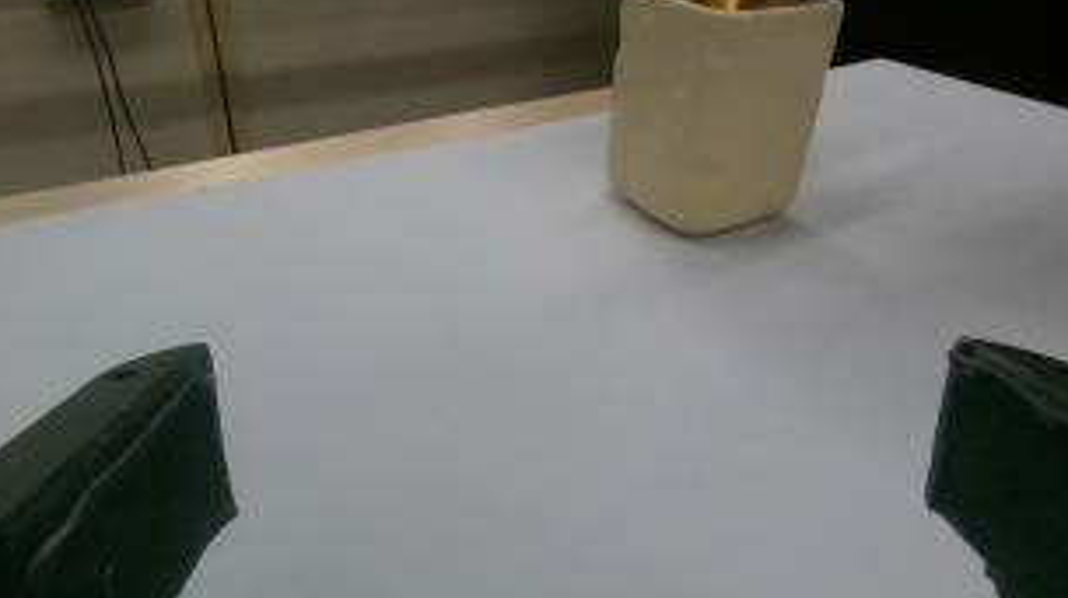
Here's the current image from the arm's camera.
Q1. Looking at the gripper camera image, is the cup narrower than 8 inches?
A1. Yes

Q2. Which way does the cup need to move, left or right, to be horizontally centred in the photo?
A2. left

